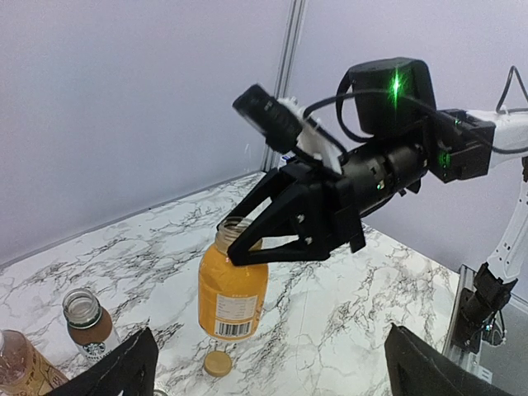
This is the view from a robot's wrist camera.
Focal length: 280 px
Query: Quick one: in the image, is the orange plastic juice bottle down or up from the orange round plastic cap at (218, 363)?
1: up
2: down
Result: 1: up
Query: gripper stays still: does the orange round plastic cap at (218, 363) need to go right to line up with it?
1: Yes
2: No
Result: 1: Yes
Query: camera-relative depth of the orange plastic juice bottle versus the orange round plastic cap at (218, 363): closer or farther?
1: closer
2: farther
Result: 1: closer
